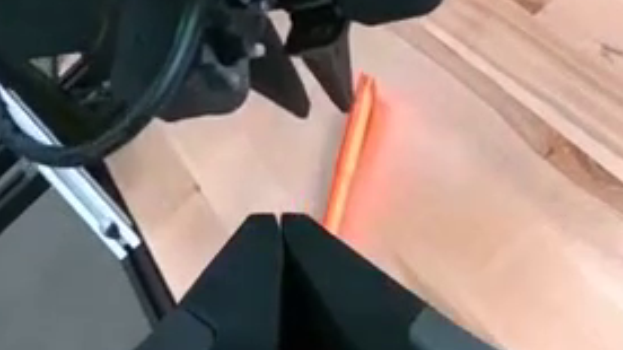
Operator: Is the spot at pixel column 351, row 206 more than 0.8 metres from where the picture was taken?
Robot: nope
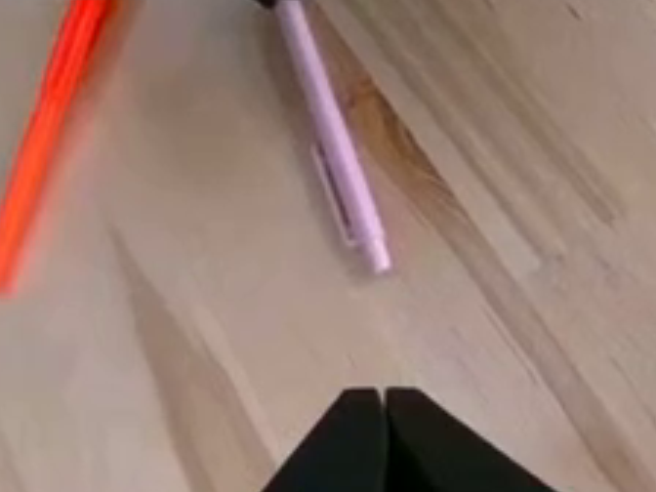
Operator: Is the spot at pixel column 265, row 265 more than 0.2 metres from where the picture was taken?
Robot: yep
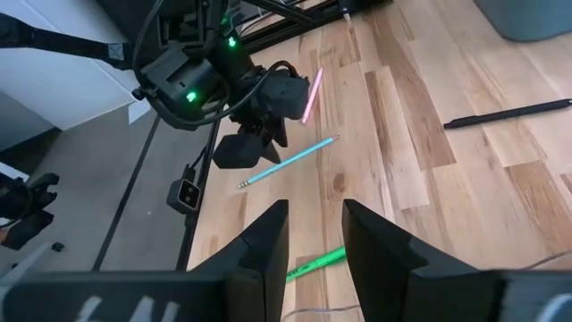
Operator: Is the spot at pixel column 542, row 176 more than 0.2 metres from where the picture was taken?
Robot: yep
